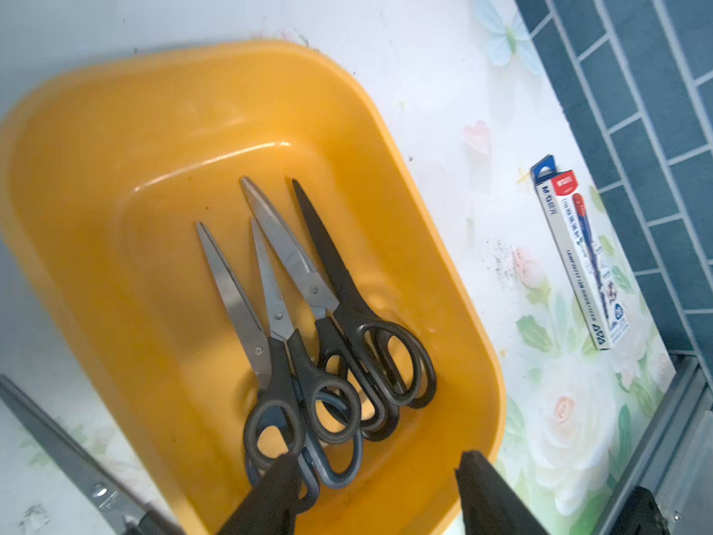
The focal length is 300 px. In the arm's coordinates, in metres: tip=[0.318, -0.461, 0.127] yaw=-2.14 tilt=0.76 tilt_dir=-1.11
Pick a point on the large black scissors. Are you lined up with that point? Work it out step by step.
Large black scissors: pixel (282, 409)
Spot straight below the gripper: (314, 404)
Gap right in the image ≈ -0.017 m
Gap up in the image ≈ -0.001 m
Image right, in the arm's axes = (cos(yaw), sin(yaw)) = (cos(-2.14), sin(-2.14)) = (-0.539, -0.842)
Image up, in the arm's axes = (-sin(yaw), cos(yaw)) = (0.842, -0.539)
Move = gap right × image right + gap up × image up = -0.017 × (-0.539, -0.842) + (-0.001) × (0.842, -0.539) = (0.008, 0.015) m
Goal = tip + move = (0.318, -0.461) + (0.008, 0.015) = (0.326, -0.446) m
Length of the move = √(0.008² + 0.015²) = 0.017 m
Lined up (within 0.02 m)? 0.017 < 0.02, so yes
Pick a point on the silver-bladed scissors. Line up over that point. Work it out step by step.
Silver-bladed scissors: pixel (131, 519)
Spot straight below the gripper: (314, 404)
Gap right in the image ≈ -0.085 m
Gap up in the image ≈ -0.049 m
Image right, in the arm's axes = (cos(yaw), sin(yaw)) = (cos(-2.14), sin(-2.14)) = (-0.539, -0.842)
Image up, in the arm's axes = (-sin(yaw), cos(yaw)) = (0.842, -0.539)
Move = gap right × image right + gap up × image up = -0.085 × (-0.539, -0.842) + (-0.049) × (0.842, -0.539) = (0.005, 0.098) m
Goal = tip + move = (0.318, -0.461) + (0.005, 0.098) = (0.323, -0.363) m
Length of the move = √(0.005² + 0.098²) = 0.098 m
Already lined up (within 0.02 m)? 0.098 ≥ 0.02, so no
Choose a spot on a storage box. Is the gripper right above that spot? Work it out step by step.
Storage box: pixel (562, 201)
Spot straight below the gripper: (314, 404)
Gap right in the image ≈ 0.250 m
Gap up in the image ≈ 0.160 m
Image right, in the arm's axes = (cos(yaw), sin(yaw)) = (cos(-2.14), sin(-2.14)) = (-0.539, -0.842)
Image up, in the arm's axes = (-sin(yaw), cos(yaw)) = (0.842, -0.539)
Move = gap right × image right + gap up × image up = 0.250 × (-0.539, -0.842) + 0.160 × (0.842, -0.539) = (0.000, -0.297) m
Goal = tip + move = (0.318, -0.461) + (0.000, -0.297) = (0.318, -0.758) m
Length of the move = √(0.000² + (-0.297)²) = 0.297 m
Lined up (within 0.02 m)? 0.297 ≥ 0.02, so no
